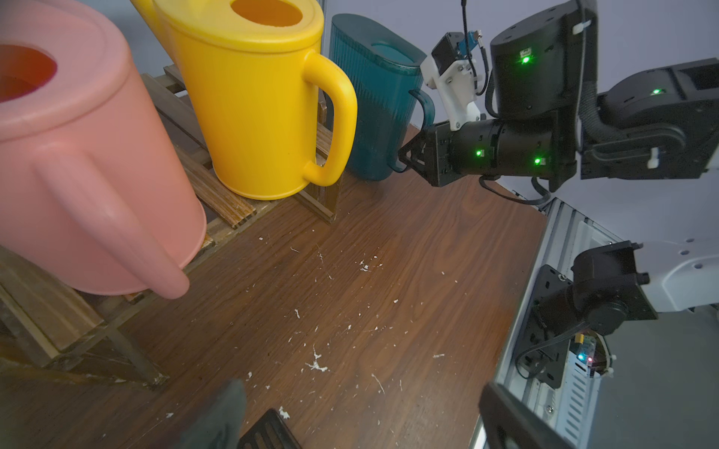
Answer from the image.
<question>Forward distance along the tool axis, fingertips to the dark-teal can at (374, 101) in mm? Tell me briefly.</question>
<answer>358 millimeters ahead.</answer>
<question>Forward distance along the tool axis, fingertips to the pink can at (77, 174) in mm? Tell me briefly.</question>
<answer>35 millimeters ahead.</answer>
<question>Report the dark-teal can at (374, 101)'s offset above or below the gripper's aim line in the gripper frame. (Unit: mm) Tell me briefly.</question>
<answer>93 millimeters up in the wrist view.</answer>
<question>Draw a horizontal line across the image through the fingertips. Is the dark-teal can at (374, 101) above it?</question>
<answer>Yes.</answer>
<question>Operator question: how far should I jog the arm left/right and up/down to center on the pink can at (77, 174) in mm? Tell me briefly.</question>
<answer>108 millimeters left and 66 millimeters up in the gripper frame.</answer>
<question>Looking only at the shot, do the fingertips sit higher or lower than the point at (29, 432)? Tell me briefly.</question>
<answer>The fingertips are higher in the shot.</answer>
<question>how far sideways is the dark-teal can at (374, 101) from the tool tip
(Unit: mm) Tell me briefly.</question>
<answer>22 millimeters right.</answer>
